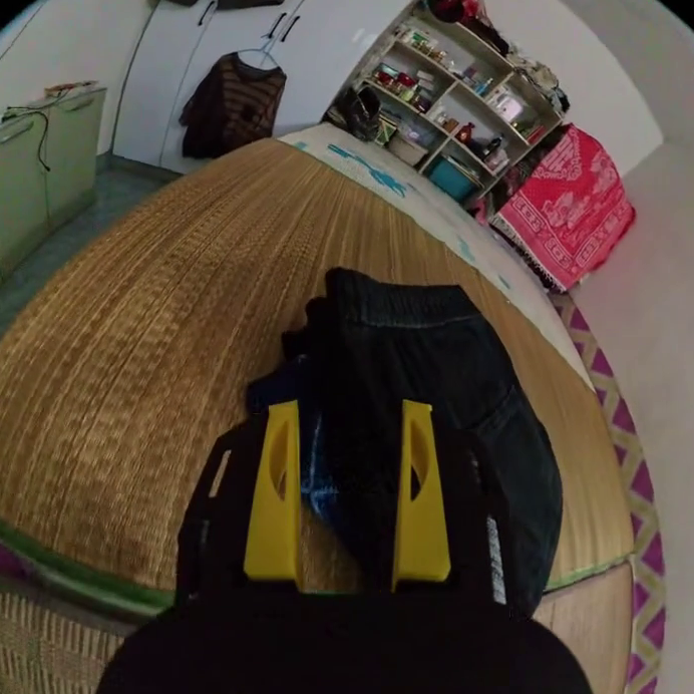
What's the distance to the spot at (460,211) from the camera position? Answer in a sentence.
Answer:
It's roughly 168.7 centimetres from the lens.
Can you estimate how far the spot at (428,260) is from the spot at (460,211)? Tell me briefly.
Answer:
Best guess: 128.6 centimetres.
how about the spot at (209,232), is it farther than 30 centimetres from the camera
(Y/N)
Answer:
Y
Which is closer to where the photo was taken from, the spot at (158,401) or the spot at (137,221)? Answer in a sentence.
Answer:
That would be the spot at (158,401).
Using depth, how far is the spot at (137,221) from the spot at (159,264)? Tell me briefly.
Answer:
9.6 centimetres
From this vantage point, how far off is the spot at (534,213)? Answer in a sentence.
Answer:
The camera is 161.4 centimetres from the spot at (534,213).
